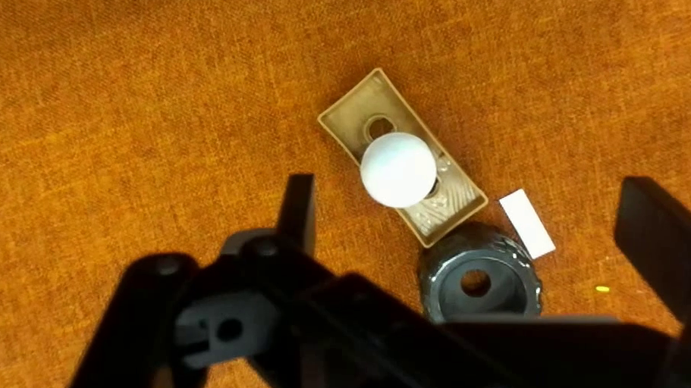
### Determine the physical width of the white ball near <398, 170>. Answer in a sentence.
It's about 3.6 centimeters across.

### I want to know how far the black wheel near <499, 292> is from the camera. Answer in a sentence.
It's about 28.9 centimeters away.

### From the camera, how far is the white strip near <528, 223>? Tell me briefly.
Approximately 29.8 centimeters.

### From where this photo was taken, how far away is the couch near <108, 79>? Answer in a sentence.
That's 29.3 centimeters.

